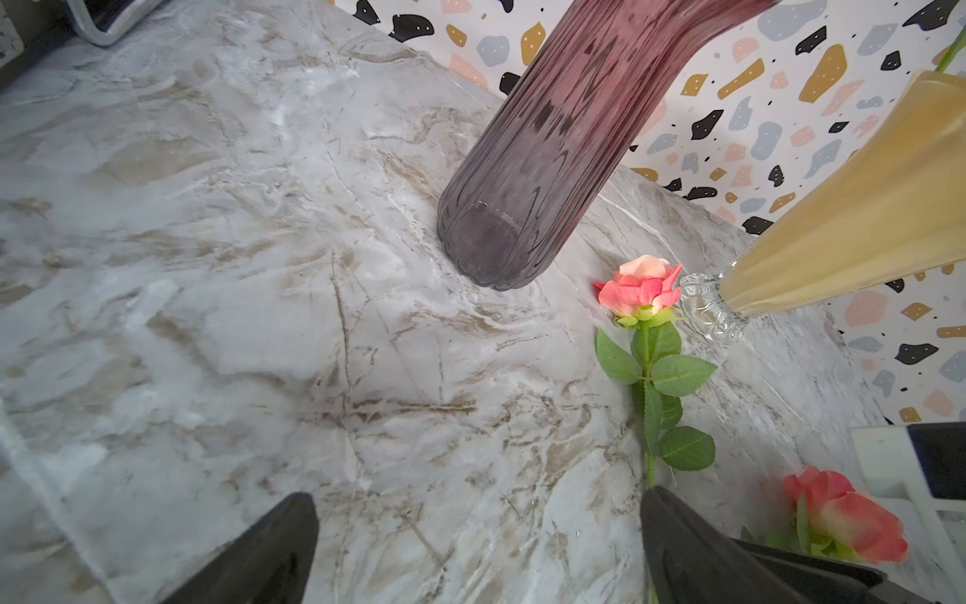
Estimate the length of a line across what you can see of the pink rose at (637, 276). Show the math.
Physical span ~ 4.2 cm
Edges: (631, 261), (649, 305)
Span in the image = sqrt((649 - 631)**2 + (305 - 261)**2) = 48 px
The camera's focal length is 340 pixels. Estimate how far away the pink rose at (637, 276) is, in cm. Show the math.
Depth = focal length * physical span / span in the image = 340 * 4.2 / 48 = 29.8 cm
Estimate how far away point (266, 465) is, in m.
0.167
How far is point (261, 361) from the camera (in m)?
0.186
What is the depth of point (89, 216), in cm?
18.1
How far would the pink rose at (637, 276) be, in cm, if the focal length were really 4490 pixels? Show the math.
Depth = focal length * physical span / span in the image = 4490 * 4.2 / 48 = 392.9 cm
